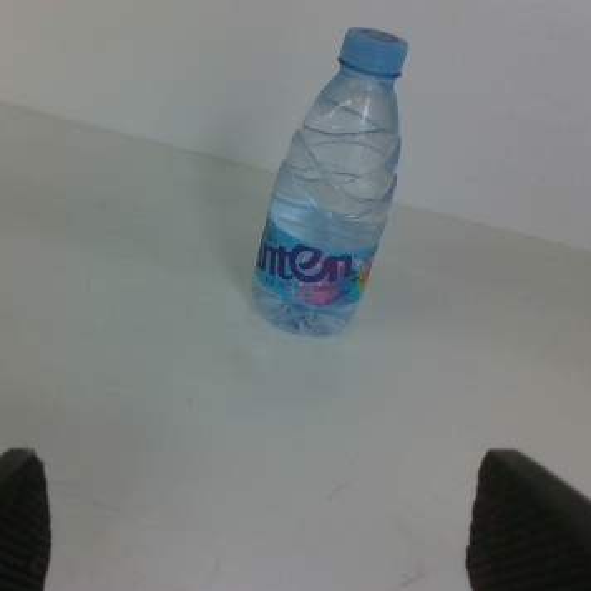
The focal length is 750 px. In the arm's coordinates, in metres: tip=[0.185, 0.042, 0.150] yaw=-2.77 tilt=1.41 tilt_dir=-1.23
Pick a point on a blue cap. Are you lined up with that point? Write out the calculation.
Blue cap: at (371, 50)
Spot straight below the gripper: below the image
Offset right in the image ≈ 0.058 m
Offset up in the image ≈ 0.279 m
Image right, in the arm's axes = (cos(yaw), sin(yaw)) = (cos(-2.77), sin(-2.77)) = (-0.932, -0.363)
Image up, in the arm's axes = (-sin(yaw), cos(yaw)) = (0.363, -0.932)
Move = offset right × image right + offset up × image up = 0.058 × (-0.932, -0.363) + 0.279 × (0.363, -0.932) = (0.047, -0.281) m
Target = tip + move = (0.185, 0.042) + (0.047, -0.281) = (0.232, -0.239) m
Distance to move = √(0.047² + (-0.281)²) = 0.285 m
Lined up (within 0.02 m)? 0.285 ≥ 0.02, so no
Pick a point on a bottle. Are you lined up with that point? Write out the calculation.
Bottle: at (334, 185)
Spot straight below the gripper: below the image
Offset right in the image ≈ 0.056 m
Offset up in the image ≈ 0.271 m
Image right, in the arm's axes = (cos(yaw), sin(yaw)) = (cos(-2.77), sin(-2.77)) = (-0.932, -0.363)
Image up, in the arm's axes = (-sin(yaw), cos(yaw)) = (0.363, -0.932)
Move = offset right × image right + offset up × image up = 0.056 × (-0.932, -0.363) + 0.271 × (0.363, -0.932) = (0.046, -0.273) m
Target = tip + move = (0.185, 0.042) + (0.046, -0.273) = (0.231, -0.231) m
Distance to move = √(0.046² + (-0.273)²) = 0.277 m
Lined up (within 0.02 m)? 0.277 ≥ 0.02, so no
